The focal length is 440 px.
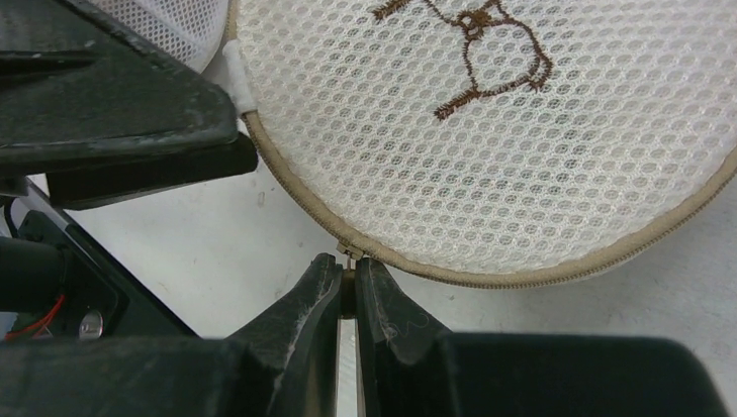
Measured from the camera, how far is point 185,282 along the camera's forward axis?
0.334 m

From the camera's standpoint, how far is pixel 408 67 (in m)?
0.157

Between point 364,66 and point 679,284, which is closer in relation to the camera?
point 364,66

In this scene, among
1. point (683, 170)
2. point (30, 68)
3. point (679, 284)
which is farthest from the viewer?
point (679, 284)

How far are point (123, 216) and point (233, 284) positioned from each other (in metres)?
0.155

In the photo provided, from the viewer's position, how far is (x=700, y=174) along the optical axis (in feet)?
0.454

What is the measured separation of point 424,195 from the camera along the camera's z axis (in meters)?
0.150

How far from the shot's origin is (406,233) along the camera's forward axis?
0.148m

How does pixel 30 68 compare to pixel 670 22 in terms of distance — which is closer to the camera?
pixel 30 68

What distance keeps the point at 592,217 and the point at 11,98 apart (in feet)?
0.537

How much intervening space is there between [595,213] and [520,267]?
0.099 feet

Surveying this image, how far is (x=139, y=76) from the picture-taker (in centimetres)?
10.4

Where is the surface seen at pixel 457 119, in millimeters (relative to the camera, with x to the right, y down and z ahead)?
(31, -31, 152)

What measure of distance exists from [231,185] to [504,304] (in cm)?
21.9

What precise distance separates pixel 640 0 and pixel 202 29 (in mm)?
293

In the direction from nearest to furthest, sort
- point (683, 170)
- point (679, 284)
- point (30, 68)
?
1. point (30, 68)
2. point (683, 170)
3. point (679, 284)

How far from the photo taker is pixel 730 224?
0.194m

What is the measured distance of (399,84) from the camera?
0.156 m

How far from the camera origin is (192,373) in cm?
3.2

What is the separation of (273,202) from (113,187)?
6.25 inches

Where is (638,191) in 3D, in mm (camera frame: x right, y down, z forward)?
(87, -6, 142)

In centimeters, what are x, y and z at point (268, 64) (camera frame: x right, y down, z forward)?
(-3.6, -5.3, 15.9)

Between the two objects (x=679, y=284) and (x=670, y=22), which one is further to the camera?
(x=679, y=284)
